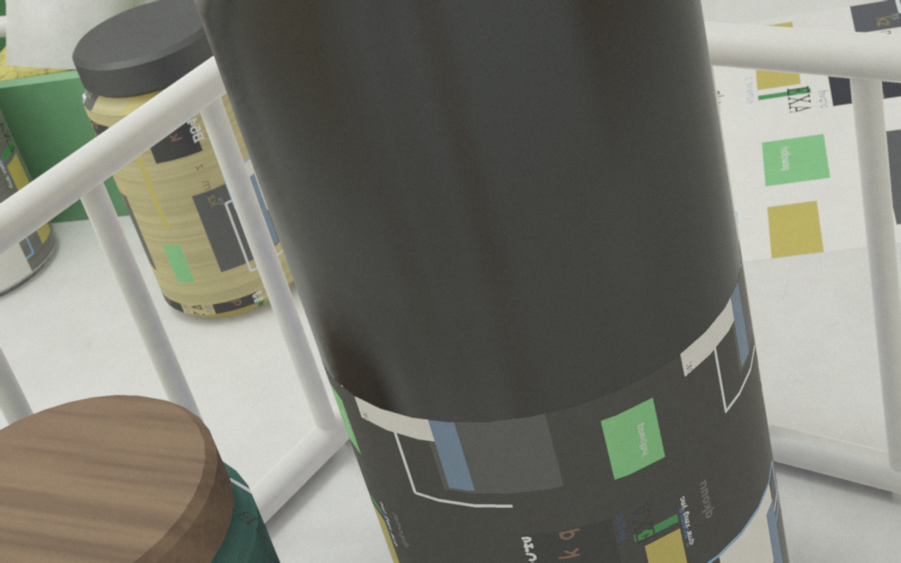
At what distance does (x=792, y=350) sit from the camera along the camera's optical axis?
51.2 cm

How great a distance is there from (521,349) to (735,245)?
5.4 cm

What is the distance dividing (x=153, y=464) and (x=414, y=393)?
0.073 meters

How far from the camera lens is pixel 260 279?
23.89 inches

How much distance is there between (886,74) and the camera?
0.358 meters

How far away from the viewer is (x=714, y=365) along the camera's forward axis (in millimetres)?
279

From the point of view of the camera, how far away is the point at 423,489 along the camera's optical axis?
285 millimetres

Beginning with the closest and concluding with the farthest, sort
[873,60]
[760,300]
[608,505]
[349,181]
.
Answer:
[349,181] < [608,505] < [873,60] < [760,300]

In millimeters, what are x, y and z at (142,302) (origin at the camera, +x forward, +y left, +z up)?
(439, 91, -6)

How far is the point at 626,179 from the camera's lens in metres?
0.248

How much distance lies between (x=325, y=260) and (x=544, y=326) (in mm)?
40

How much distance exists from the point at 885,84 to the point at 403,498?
428mm

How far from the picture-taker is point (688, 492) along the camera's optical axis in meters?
0.285

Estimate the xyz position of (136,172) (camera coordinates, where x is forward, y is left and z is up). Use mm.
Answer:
(578, 122, 42)

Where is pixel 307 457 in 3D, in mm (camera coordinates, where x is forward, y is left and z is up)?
(508, 49, -60)

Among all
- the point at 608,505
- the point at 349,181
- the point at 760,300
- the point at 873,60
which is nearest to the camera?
the point at 349,181

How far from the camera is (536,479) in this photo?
274 mm

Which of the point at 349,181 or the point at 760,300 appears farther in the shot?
the point at 760,300

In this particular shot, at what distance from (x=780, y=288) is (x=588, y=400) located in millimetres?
295

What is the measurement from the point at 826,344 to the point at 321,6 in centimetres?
32.5

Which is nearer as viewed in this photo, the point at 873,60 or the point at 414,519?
the point at 414,519

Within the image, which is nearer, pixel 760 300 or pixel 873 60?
pixel 873 60

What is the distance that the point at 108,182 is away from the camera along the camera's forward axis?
708mm
